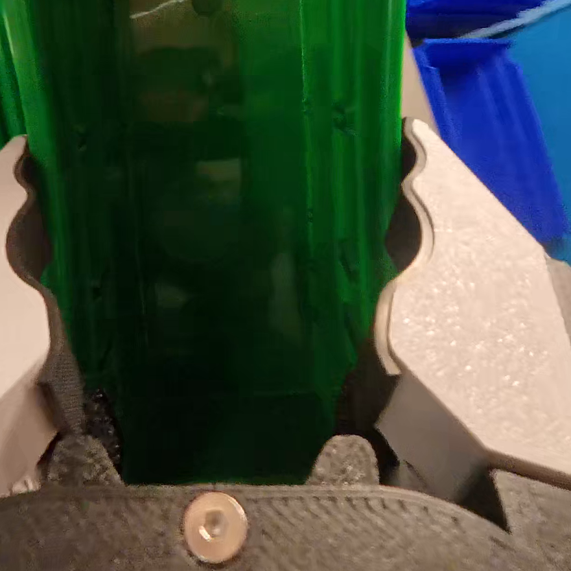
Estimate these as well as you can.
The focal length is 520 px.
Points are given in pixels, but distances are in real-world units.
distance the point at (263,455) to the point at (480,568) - 15.9 cm.
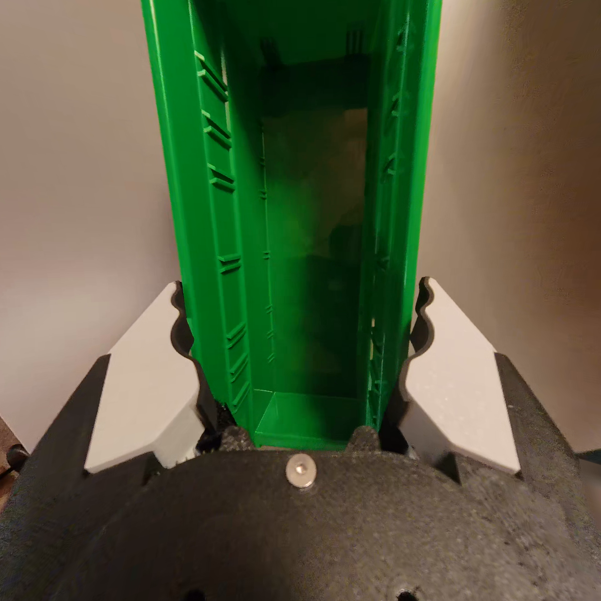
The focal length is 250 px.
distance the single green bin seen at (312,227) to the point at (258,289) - 6.2 cm.
